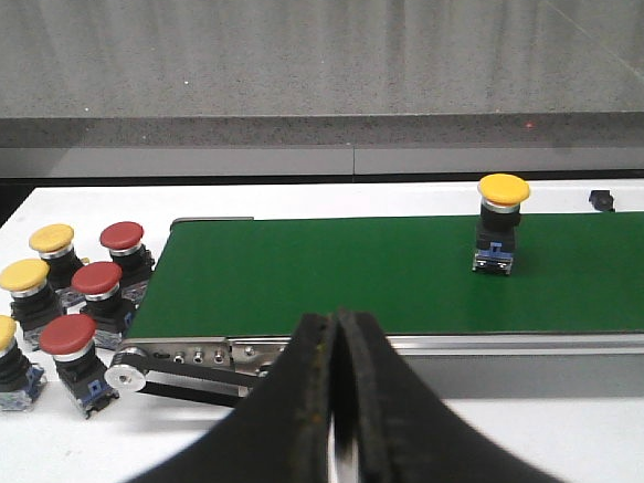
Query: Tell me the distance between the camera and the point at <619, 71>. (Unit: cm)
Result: 70.8 cm
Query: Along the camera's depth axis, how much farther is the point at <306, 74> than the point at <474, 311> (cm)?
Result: 34.9 cm
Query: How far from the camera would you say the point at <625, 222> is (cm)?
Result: 48.4 cm
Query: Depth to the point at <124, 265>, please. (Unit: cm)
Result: 50.6 cm
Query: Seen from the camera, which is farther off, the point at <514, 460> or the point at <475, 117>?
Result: The point at <475, 117>
